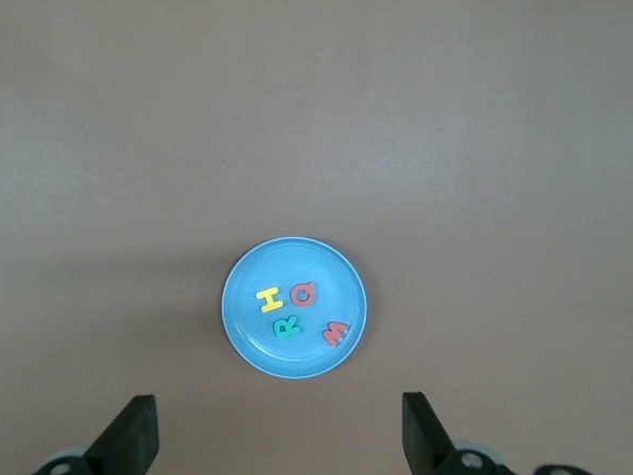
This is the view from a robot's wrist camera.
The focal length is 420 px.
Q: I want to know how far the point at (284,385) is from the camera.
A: 59.9 centimetres
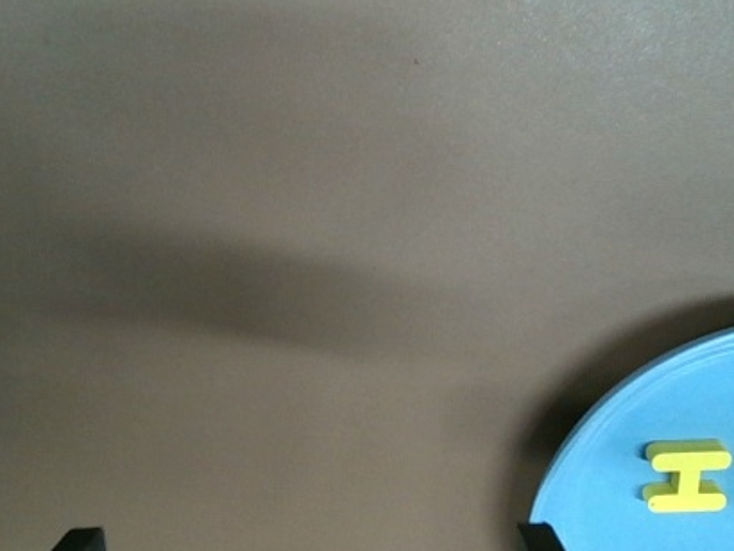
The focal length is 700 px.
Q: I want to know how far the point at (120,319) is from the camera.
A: 27.4 centimetres
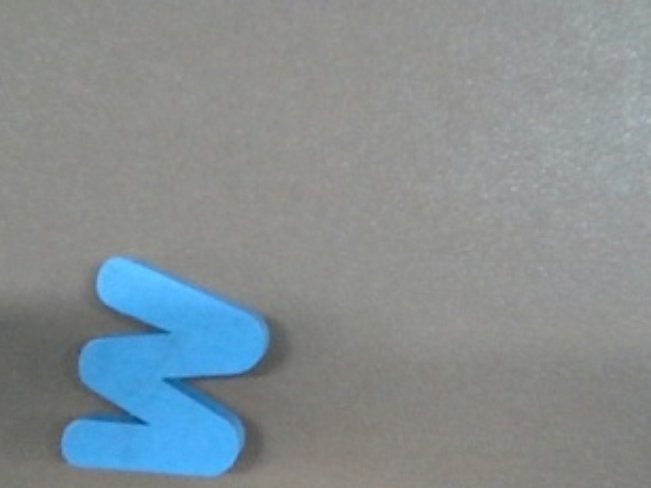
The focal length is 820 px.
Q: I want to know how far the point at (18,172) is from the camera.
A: 15.2 centimetres
